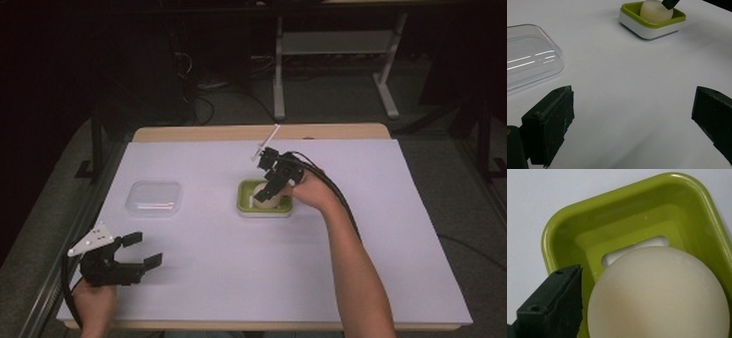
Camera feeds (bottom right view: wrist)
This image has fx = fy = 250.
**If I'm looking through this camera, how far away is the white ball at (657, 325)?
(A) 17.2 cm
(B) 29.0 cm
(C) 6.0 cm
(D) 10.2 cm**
D

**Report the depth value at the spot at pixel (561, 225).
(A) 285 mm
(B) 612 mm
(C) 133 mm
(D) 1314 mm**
C

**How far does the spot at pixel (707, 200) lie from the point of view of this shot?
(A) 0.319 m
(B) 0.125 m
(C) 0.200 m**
B

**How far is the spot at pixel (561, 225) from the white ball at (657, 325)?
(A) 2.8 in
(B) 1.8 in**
A

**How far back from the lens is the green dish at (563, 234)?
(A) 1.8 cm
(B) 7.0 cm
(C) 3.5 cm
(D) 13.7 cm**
D

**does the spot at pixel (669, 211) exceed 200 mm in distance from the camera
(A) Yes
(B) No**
B

